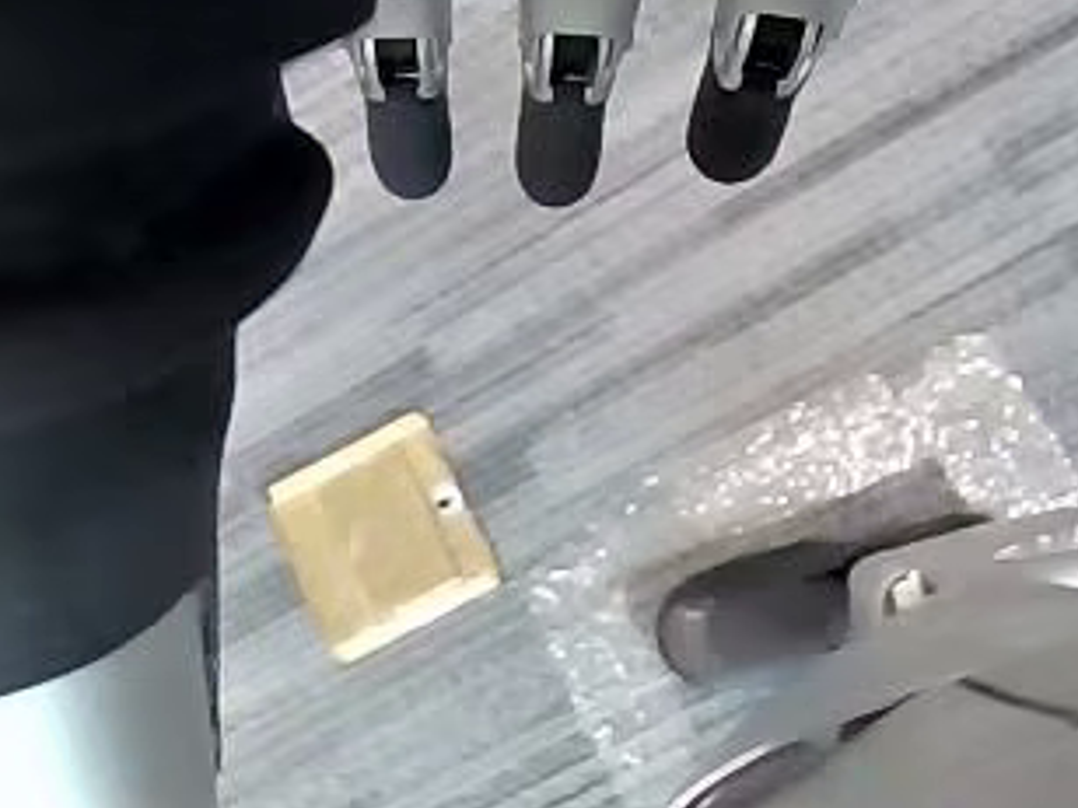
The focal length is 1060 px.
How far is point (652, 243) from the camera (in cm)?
60.3
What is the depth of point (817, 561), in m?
0.549
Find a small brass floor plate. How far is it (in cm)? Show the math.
Pixel: (383, 543)
Edges: (338, 452), (424, 625)
Span in the image = √((424 - 338)² + (625 - 452)²) = 193 px
Actual span ≈ 11.2 cm
Depth = focal length · actual span / span in the image = 1060 · 11.2 / 193 = 61.5 cm
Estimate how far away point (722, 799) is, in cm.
23.7
